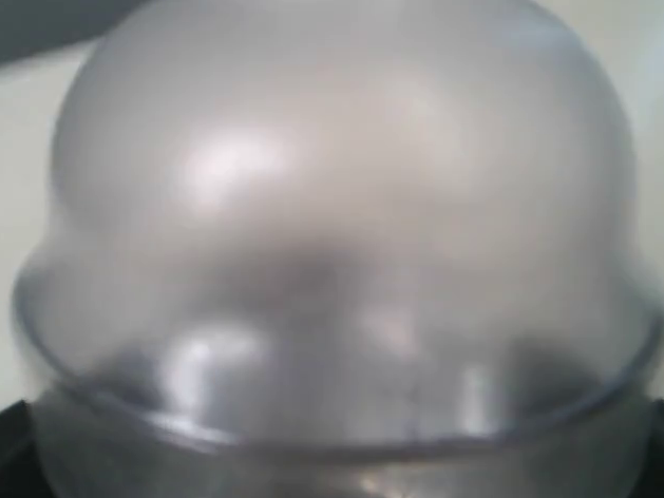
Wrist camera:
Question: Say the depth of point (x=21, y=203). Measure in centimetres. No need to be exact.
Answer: Somewhere near 45 centimetres.

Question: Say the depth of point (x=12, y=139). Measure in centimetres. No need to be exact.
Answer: Somewhere near 51 centimetres.

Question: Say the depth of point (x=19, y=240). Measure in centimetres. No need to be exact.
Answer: Somewhere near 42 centimetres.

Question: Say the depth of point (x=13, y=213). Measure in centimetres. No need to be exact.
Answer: Somewhere near 44 centimetres.

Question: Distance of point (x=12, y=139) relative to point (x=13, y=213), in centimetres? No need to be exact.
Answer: That's roughly 12 centimetres.

